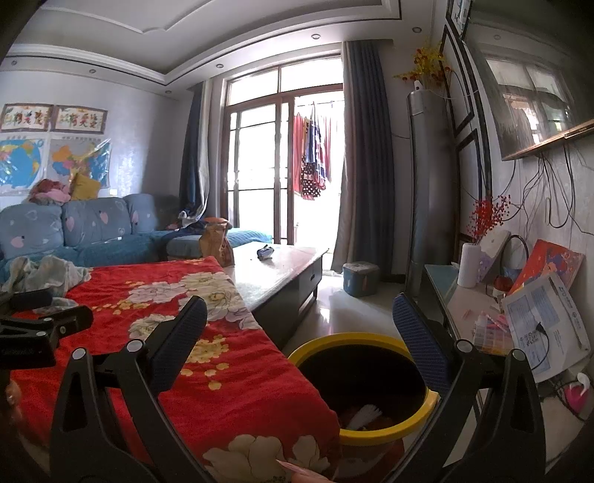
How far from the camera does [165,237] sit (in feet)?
7.011

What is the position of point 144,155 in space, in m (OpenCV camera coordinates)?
(-2.298, -1.225, 2.734)

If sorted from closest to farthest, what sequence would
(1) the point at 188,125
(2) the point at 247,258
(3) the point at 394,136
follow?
(2) the point at 247,258 → (3) the point at 394,136 → (1) the point at 188,125

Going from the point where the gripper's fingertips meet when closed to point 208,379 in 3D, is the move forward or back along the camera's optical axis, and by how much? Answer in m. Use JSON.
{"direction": "forward", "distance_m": 0.100}

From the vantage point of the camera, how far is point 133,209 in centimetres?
239.8

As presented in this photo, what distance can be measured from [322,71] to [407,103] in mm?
1281

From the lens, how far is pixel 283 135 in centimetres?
263.5

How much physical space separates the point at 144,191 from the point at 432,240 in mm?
3637

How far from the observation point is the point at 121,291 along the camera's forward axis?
1.509 feet

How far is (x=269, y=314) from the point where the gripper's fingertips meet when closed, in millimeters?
832

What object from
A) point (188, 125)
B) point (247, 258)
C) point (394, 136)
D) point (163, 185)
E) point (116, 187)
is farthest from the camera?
point (163, 185)

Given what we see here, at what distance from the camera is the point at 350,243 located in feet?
7.044

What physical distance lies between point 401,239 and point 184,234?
220.6 cm

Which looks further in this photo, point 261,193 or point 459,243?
point 261,193

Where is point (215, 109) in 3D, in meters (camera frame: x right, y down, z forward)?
(-1.150, -1.810, 2.752)

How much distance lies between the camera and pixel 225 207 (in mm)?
3017

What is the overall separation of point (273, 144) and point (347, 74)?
1261 mm

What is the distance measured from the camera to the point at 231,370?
9.99 inches

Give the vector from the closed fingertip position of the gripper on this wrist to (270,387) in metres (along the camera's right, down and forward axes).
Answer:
(-0.031, 0.139, 0.095)

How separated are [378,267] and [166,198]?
116.06 inches

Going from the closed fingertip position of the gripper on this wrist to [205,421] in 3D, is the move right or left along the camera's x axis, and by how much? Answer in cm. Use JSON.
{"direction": "left", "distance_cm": 9.3}

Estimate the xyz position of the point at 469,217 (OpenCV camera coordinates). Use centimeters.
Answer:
(129.4, -14.4, 135.0)

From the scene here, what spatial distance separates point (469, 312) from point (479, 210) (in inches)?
20.66

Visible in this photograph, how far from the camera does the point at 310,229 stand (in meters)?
2.993

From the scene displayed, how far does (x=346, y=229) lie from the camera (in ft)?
7.086

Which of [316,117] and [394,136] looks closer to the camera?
[394,136]
